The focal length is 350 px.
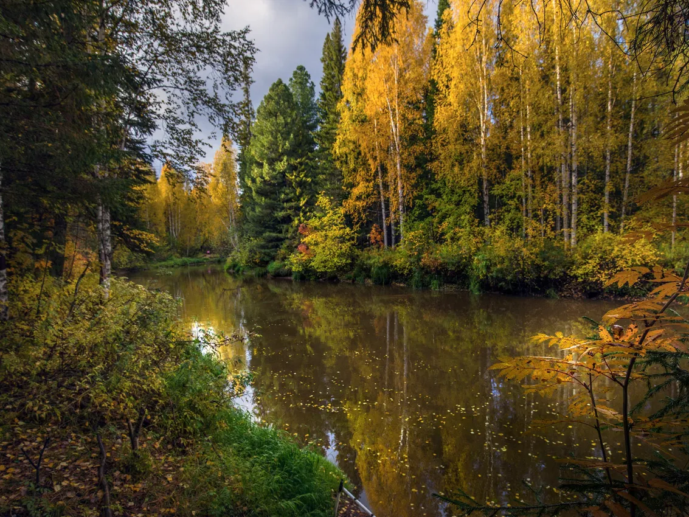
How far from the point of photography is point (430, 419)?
525cm

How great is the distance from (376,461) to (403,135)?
1566 centimetres

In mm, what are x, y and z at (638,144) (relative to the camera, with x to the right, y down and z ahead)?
(10506, -4066, 12354)

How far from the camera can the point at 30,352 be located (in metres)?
3.29

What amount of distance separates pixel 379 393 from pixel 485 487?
2534 millimetres

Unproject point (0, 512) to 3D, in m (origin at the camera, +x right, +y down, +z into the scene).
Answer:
(-2.43, 1.80, 2.55)

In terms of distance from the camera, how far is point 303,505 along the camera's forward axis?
337 cm

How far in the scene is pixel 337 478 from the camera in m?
3.91

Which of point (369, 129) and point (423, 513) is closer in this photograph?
point (423, 513)

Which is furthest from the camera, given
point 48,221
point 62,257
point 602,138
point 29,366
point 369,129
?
point 369,129

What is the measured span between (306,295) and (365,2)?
1442 cm

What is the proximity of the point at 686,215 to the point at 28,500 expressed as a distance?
1405 centimetres

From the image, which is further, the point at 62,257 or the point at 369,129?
the point at 369,129

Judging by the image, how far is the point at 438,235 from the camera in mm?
16753

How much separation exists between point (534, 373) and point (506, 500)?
2969mm

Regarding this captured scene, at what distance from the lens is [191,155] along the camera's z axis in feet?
26.8

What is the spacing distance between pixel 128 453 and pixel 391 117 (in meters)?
16.0

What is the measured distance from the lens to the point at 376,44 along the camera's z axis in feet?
9.56

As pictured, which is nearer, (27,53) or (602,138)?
(27,53)

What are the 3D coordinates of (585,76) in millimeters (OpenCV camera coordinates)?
(8036, -6035, 11554)

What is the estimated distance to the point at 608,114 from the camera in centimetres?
1187

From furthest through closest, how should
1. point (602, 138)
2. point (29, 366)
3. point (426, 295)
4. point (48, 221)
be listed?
point (426, 295), point (602, 138), point (48, 221), point (29, 366)

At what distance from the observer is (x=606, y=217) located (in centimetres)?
1194
